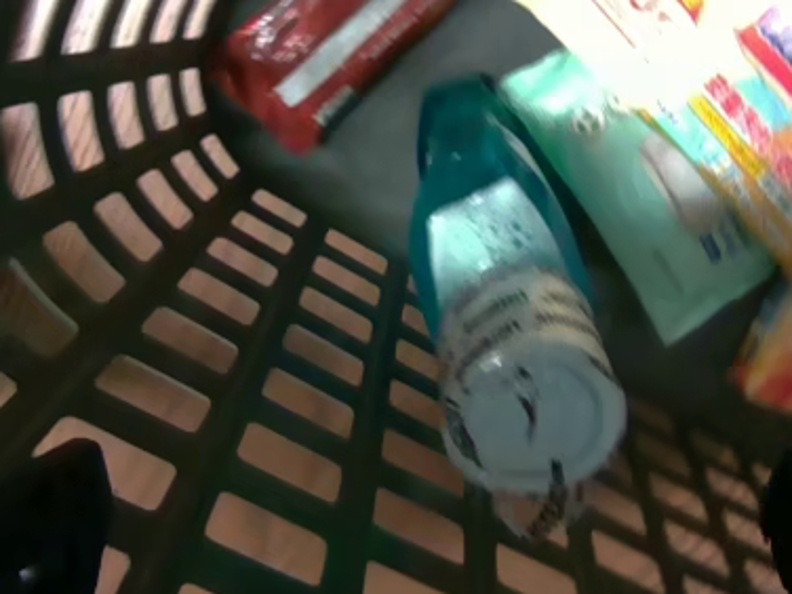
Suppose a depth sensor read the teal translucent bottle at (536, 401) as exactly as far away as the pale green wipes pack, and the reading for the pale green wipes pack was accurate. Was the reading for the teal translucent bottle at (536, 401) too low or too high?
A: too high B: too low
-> A: too high
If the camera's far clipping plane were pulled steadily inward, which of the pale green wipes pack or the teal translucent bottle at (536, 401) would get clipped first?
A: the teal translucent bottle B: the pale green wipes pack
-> B: the pale green wipes pack
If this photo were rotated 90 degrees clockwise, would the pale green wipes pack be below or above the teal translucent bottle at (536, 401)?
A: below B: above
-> A: below
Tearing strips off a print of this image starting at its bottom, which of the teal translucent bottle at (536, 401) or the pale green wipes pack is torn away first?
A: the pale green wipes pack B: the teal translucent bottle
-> B: the teal translucent bottle
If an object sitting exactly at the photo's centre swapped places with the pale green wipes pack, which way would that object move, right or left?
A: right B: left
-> A: right
